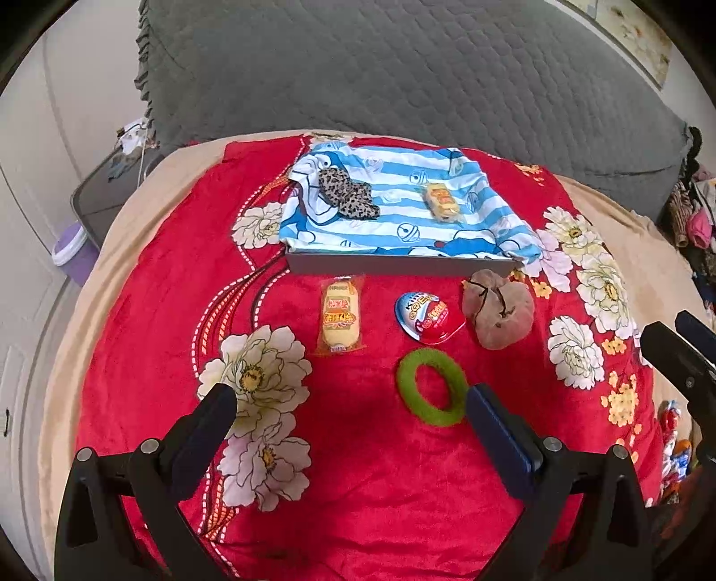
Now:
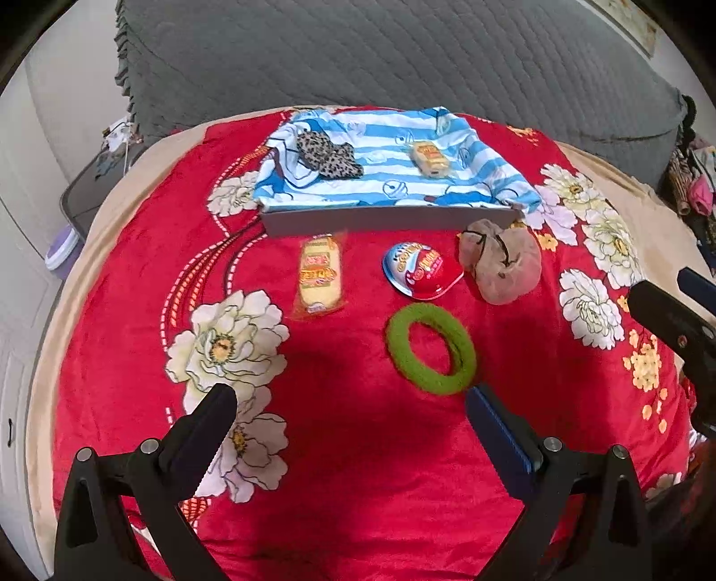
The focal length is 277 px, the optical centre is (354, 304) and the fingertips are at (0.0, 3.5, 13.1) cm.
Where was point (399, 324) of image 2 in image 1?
[408, 365]
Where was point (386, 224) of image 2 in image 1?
[399, 270]
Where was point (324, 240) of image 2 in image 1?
[345, 284]
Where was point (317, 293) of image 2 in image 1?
[338, 335]
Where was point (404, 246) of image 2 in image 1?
[416, 297]
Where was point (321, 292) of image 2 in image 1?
[342, 334]
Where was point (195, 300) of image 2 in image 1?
[224, 330]
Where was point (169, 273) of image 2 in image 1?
[196, 301]
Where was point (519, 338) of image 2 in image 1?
[509, 379]
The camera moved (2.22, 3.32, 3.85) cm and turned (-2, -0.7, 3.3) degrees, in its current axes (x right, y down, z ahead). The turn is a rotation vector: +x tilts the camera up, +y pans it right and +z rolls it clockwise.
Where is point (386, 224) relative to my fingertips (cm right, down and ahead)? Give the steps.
Same point in image 1: (399, 270)
Lens distortion: too large to triangulate
Depth by eye ≈ 30.7 cm
Right of the camera ≈ 3.7 cm
Down from the camera ≈ -9.2 cm
From the fingertips = (right, down, depth) - fingertips = (3.7, -9.2, 30.7) - (0.0, 3.5, 13.1) = (3.7, -12.7, 17.6) cm
Between the fingers? no
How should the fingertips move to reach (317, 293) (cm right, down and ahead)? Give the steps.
Same point in image 1: (338, 335)
Lens distortion: small
Without the rotation = (338, 335) rotated by (2, 0.7, -3.3) degrees = (343, 326)
Disparity in y = 326 - 293 = 33 px
Pixels from centre = 326 - 304 = 22 px
Depth = (focal length × move down - pixels from centre × move ahead) / disparity = (277 × 3.32 - 22 × 3.85) / 33 = (919.64 - 84.7) / 33 = 834.94 / 33 = 25.3 cm
Right of the camera = (x - centre x) × depth / focal length = (317 - 354) × 25.3 / 277 = -3.4 cm
Down from the camera = (y - centre y) × depth / focal length = (293 - 304) × 25.3 / 277 = -1.0 cm
From the fingertips = (right, down, depth) - fingertips = (-3.4, -1.0, 25.3) - (0.0, 3.5, 13.1) = (-3.4, -4.5, 12.2) cm
Between the fingers? no
